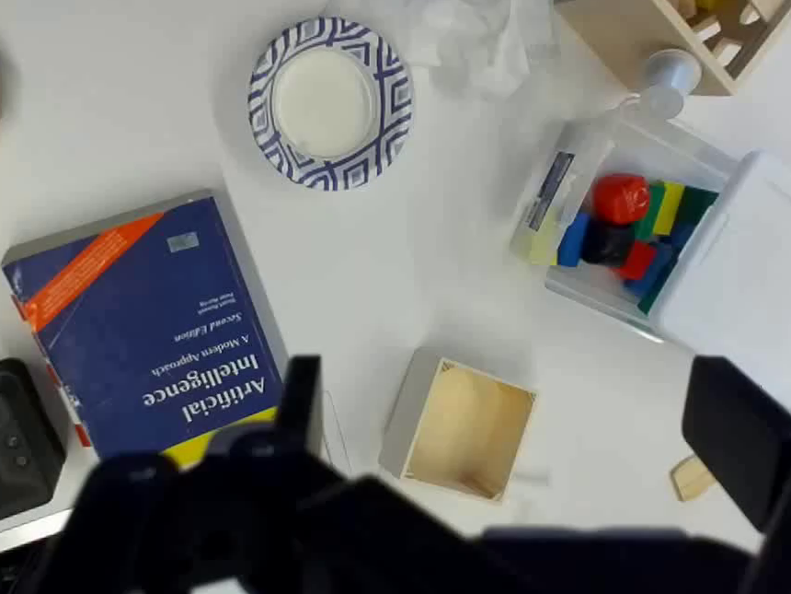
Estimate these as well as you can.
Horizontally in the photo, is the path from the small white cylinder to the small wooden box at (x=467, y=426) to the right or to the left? left
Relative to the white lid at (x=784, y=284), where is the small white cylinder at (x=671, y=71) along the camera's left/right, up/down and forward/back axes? left 0.178 m, up 0.179 m and back 0.134 m
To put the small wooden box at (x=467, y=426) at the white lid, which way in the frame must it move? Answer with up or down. up
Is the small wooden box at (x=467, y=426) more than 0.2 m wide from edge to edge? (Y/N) N
